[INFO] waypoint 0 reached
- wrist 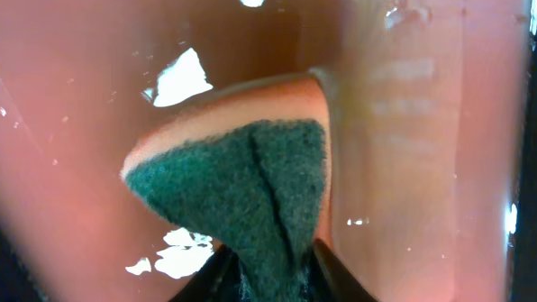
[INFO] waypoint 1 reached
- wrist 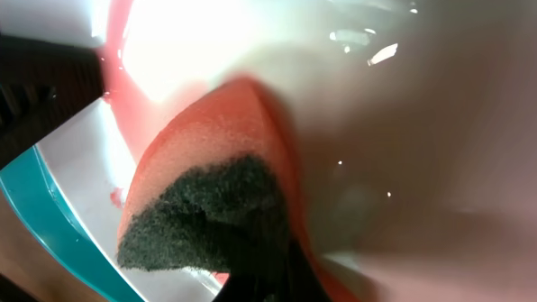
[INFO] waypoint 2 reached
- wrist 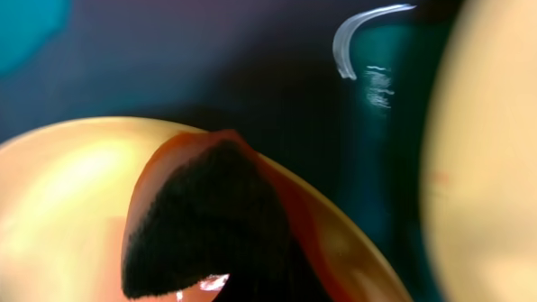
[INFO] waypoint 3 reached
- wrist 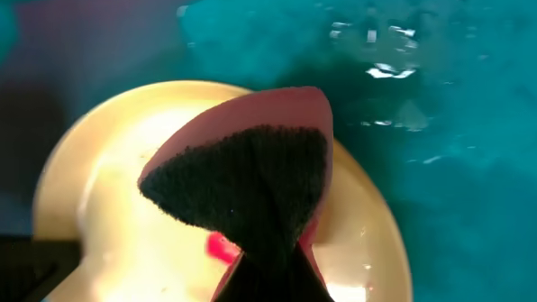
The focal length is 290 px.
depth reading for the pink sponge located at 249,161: 7.3 centimeters
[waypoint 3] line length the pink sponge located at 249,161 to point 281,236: 2.0 centimeters
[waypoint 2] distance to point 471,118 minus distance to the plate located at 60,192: -2.4 centimeters
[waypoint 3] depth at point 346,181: 13.4 centimeters
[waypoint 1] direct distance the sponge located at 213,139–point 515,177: 7.0 centimeters
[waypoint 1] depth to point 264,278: 7.1 centimeters
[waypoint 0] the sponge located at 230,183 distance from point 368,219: 5.5 centimeters
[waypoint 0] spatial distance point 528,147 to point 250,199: 9.5 centimeters
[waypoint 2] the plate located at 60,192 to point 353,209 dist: 11.0 centimeters
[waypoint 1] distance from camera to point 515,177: 6.0 centimeters
